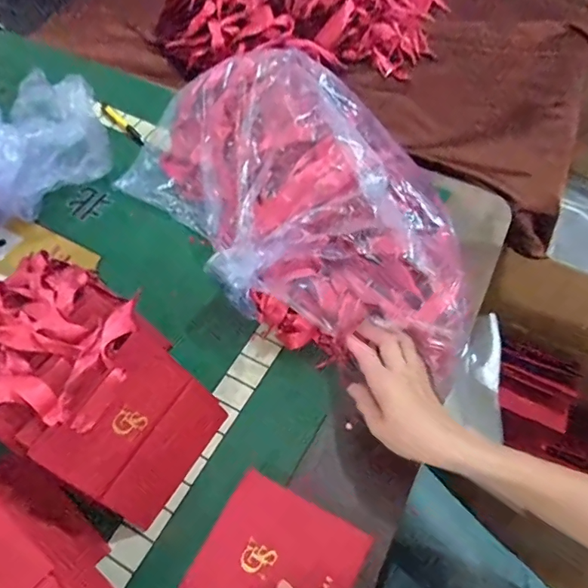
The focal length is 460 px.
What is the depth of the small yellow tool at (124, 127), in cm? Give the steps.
Opposite edges: (103, 103), (139, 145)
True span across the view: about 8.7 cm
Span in pixels = sqrt((139 - 103)^2 + (145 - 103)^2) = 55 px
Depth = focal length * true span / span in pixels = 460 * 8.7 / 55 = 72.8 cm
